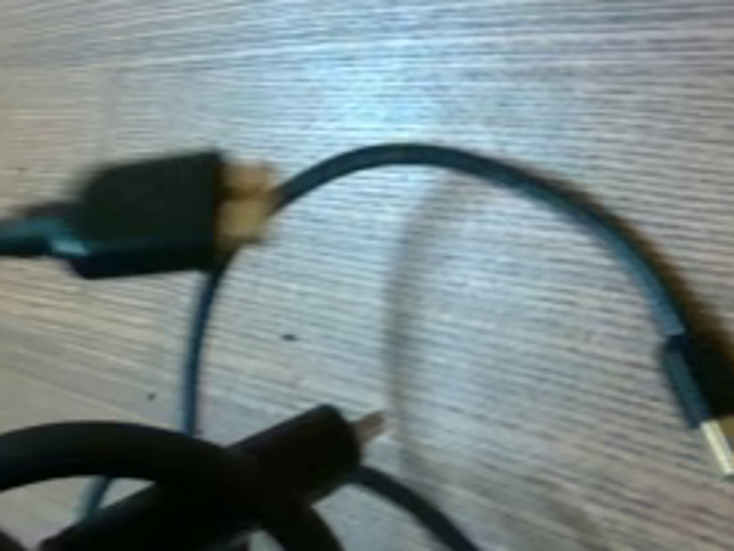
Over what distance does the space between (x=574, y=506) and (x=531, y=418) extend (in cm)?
2.4

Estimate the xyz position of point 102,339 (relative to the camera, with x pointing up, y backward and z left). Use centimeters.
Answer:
(-2.3, -34.4, 9.5)

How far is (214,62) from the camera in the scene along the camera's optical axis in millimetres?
320

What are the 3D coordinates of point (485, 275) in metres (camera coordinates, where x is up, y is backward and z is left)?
(-0.001, -0.262, -0.029)

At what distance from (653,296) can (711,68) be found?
51 millimetres

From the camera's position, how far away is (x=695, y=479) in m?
0.229

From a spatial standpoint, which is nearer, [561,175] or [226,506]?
[226,506]

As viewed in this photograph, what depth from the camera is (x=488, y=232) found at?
0.262 m

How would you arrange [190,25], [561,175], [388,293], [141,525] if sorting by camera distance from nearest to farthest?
1. [141,525]
2. [561,175]
3. [388,293]
4. [190,25]

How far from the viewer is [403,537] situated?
270 mm

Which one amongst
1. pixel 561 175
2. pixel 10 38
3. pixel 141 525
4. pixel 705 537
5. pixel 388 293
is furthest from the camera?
pixel 10 38

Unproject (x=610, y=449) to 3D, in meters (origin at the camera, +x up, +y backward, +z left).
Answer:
(-0.041, -0.240, -0.056)

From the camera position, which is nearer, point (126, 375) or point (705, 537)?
point (705, 537)

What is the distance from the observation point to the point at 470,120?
0.877 ft

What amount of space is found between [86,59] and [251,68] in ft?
0.266

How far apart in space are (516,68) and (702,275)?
0.228 ft

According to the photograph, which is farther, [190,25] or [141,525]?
[190,25]

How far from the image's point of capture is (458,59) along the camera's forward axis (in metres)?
0.270

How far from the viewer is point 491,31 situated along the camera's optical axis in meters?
0.266

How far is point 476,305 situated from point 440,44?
7.0 cm

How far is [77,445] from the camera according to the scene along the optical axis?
0.094 m

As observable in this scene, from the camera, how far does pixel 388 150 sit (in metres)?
0.281
